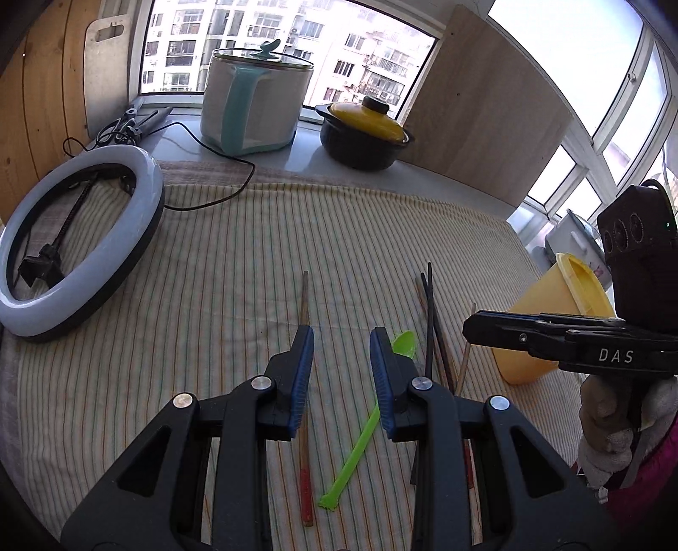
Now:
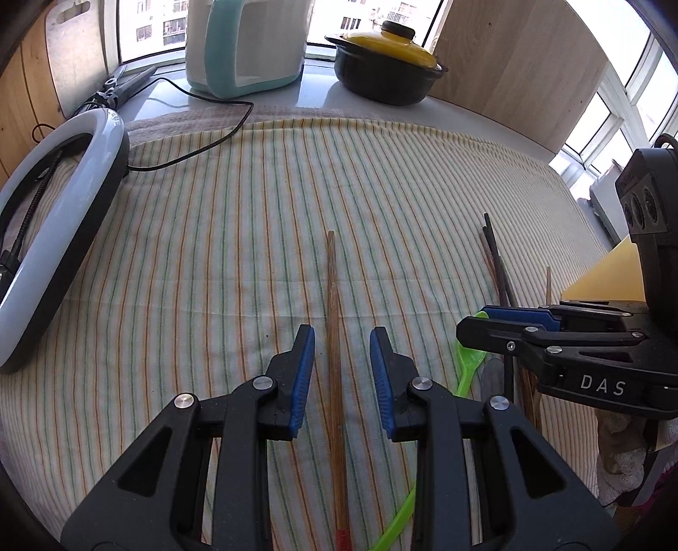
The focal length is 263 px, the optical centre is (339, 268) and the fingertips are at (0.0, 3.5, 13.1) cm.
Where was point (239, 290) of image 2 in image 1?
[244, 303]
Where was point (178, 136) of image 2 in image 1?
[198, 186]
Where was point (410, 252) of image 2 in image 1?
[359, 288]
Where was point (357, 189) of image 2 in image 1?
[326, 242]
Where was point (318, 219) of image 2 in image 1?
[297, 261]
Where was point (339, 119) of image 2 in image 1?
[318, 185]
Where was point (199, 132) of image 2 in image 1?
[215, 185]
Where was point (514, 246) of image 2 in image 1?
[453, 289]
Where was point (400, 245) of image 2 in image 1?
[353, 283]
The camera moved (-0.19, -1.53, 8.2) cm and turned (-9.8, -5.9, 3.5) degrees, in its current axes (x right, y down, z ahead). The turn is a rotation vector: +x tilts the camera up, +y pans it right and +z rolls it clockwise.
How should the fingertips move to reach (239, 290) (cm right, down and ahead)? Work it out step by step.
Match in image 1: (244, 303)
Lens distortion: small
Without the rotation = (244, 303) rotated by (9.8, 5.9, -3.5) degrees = (275, 262)
Parallax in x = 275 - 239 = 36 px
Pixels from centre = 275 - 339 = -64 px
Depth = (focal length * move right - pixels from centre * move ahead) / parallax = (263 * (-0.19) - (-64) * 8.2) / 36 = (-49.97 - (-524.8)) / 36 = 474.83 / 36 = 13.2 cm
Right of the camera ~ -5.3 cm
Down from the camera ~ 1.2 cm
Offset = (right, down, depth) - fingertips = (-5.3, 1.2, 13.2) - (0.0, 3.5, 13.1) = (-5.3, -2.3, 0.1) cm
Between the fingers? no
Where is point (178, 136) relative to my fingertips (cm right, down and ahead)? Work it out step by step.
Match in image 1: (198, 186)
Lens distortion: too large to triangulate
Depth by eye ~ 17.7 cm
Right of the camera ~ -14.2 cm
Down from the camera ~ -11.5 cm
Offset = (right, down, depth) - fingertips = (-14.2, -11.5, 17.7) - (0.0, 3.5, 13.1) = (-14.2, -15.0, 4.6) cm
Between the fingers? no
